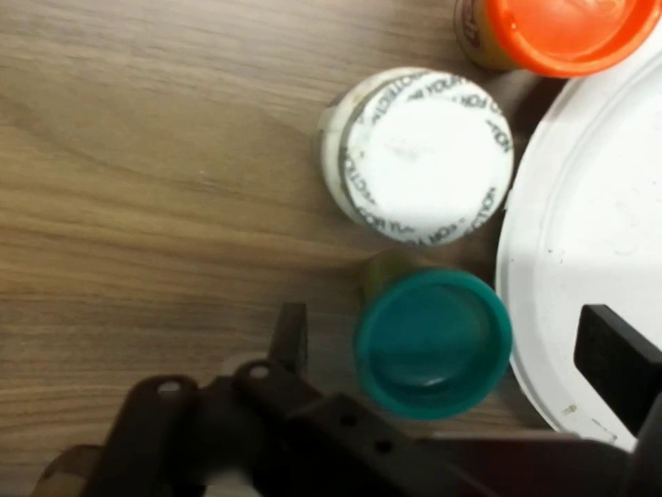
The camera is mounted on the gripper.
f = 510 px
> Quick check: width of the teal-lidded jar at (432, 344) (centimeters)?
Best guess: 5 cm.
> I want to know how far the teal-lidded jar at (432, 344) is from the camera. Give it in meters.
That's 0.16 m.
